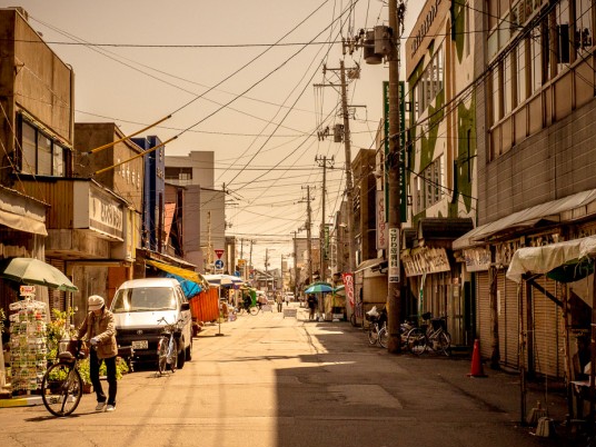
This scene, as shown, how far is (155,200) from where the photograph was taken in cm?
5540

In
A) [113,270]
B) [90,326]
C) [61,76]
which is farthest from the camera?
[113,270]

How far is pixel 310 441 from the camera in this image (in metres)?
11.7

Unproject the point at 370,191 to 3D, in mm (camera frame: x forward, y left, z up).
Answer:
(72921, -5709, 2487)

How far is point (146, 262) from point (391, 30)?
1514cm

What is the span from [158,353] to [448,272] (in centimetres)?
1449

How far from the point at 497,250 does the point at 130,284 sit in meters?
9.93

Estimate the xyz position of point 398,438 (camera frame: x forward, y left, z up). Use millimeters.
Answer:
(12087, -1297, -2775)

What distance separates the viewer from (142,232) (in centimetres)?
5204

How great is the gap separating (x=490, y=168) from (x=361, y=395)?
11181 millimetres

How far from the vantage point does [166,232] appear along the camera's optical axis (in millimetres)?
60361

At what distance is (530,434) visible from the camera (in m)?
12.7

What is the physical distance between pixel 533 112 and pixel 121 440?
13927mm

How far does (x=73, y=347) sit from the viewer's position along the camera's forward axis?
15313 mm

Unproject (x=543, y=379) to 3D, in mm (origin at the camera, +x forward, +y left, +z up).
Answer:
(20751, -5427, -3456)

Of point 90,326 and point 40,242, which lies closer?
point 90,326

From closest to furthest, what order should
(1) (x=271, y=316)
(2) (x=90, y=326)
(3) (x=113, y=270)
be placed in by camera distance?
(2) (x=90, y=326), (3) (x=113, y=270), (1) (x=271, y=316)

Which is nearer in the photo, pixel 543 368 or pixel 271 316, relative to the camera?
pixel 543 368

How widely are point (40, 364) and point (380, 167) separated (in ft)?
119

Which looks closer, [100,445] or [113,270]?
[100,445]

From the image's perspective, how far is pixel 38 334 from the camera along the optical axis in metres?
17.2

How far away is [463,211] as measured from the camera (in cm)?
3122

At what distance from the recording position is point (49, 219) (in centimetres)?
2364
